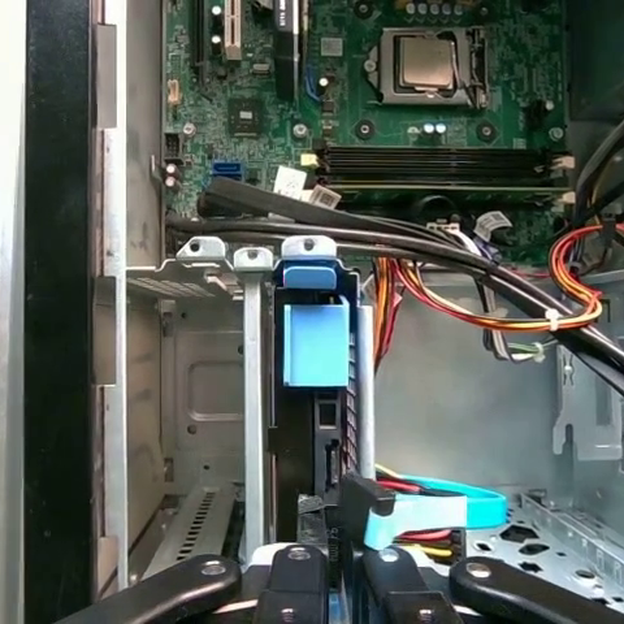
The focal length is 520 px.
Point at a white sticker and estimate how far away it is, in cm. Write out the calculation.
Location: (492, 220)
Endpoints: (476, 234), (503, 215)
Size in pixels = √((503 - 476)² + (234 - 215)²) = 33 px
Actual size ≈ 1.8 cm
Distance from the camera = focal length × actual size / size in pixels = 520 × 1.8 / 33 = 28.4 cm
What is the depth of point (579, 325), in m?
0.23
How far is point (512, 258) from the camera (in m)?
0.31
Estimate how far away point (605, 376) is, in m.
0.22
